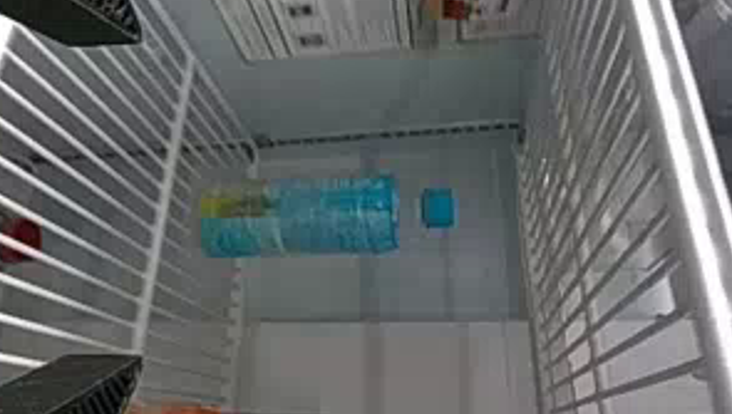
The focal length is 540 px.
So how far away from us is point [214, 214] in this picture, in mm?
Roughly 421mm from the viewpoint.
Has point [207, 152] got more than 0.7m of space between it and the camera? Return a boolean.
false
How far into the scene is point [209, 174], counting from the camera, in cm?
I'd estimate 47.6cm.
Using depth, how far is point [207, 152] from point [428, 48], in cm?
Looks like 21.1cm.
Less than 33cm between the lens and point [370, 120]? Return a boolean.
false
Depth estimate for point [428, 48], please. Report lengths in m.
Roughly 0.439m from the viewpoint.
